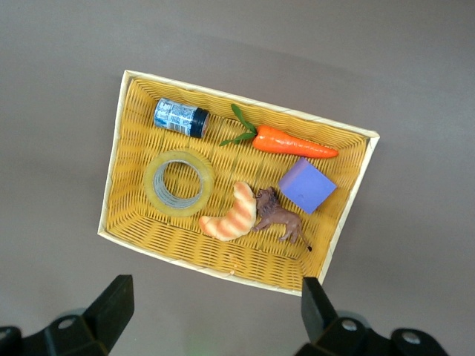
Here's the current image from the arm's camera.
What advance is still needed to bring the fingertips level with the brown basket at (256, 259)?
33.7 centimeters
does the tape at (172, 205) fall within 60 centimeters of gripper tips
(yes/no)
Yes
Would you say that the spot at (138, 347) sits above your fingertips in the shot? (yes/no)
No
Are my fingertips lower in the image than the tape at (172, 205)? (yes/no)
Yes
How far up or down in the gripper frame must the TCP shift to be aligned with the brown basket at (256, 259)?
Down: 12.5 centimeters
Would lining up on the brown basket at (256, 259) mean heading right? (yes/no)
Yes
